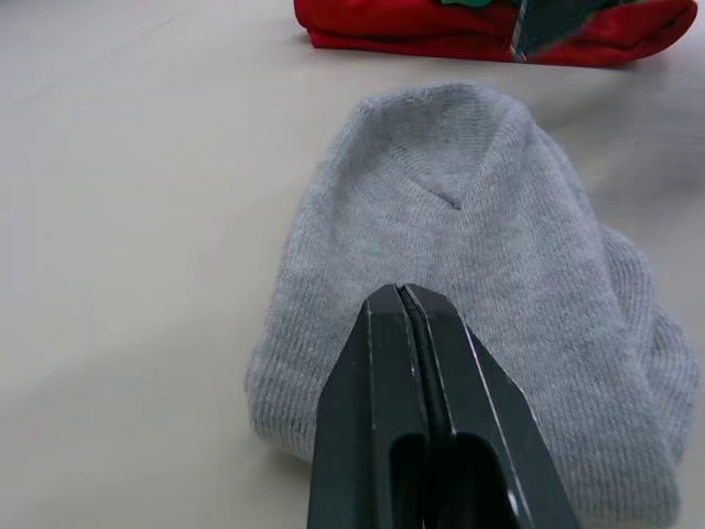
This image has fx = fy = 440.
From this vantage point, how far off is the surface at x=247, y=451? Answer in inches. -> 3.3 in
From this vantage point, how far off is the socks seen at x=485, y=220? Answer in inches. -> 4.6 in
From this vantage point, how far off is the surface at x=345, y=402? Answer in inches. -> 2.4 in
